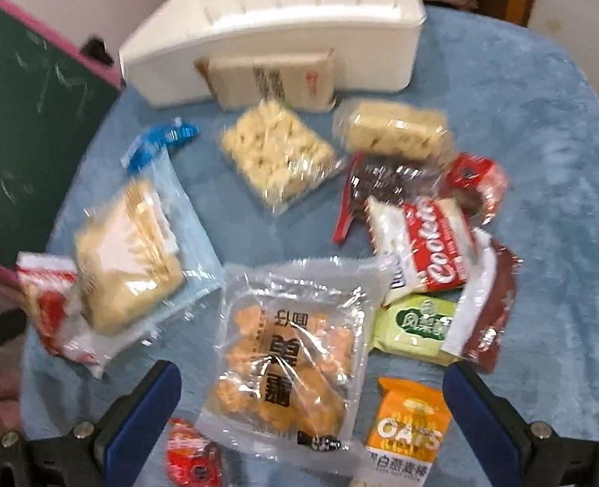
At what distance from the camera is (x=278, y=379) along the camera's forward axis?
0.15 meters

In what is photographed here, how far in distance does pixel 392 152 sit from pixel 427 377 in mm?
155

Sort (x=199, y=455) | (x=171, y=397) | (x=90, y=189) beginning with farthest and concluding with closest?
(x=90, y=189)
(x=199, y=455)
(x=171, y=397)

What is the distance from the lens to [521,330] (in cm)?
16.7

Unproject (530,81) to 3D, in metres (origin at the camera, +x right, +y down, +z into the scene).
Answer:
(0.264, -0.199, 0.252)

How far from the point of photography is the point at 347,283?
171mm

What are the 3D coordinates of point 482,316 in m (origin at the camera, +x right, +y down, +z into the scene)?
(0.109, 0.042, 0.159)

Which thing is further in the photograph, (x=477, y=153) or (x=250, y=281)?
(x=477, y=153)

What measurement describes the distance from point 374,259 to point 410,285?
2.6cm

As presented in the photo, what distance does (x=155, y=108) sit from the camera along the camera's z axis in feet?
1.08

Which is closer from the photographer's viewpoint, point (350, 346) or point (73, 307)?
point (350, 346)

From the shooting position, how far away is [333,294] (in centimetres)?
16.8

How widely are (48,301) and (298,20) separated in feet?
0.95

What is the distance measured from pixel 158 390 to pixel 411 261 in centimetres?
15.0

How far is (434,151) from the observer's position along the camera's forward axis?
0.20m

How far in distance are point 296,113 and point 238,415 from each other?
0.25 metres

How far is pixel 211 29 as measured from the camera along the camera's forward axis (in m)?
0.40

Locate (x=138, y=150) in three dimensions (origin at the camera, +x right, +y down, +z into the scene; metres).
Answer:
(-0.159, -0.095, 0.270)

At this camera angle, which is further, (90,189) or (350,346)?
(90,189)

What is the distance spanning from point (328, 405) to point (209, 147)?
244 millimetres

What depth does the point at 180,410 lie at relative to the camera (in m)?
0.19

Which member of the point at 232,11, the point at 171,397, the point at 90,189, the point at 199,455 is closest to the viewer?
the point at 171,397

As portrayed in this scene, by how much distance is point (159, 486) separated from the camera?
16.7 centimetres
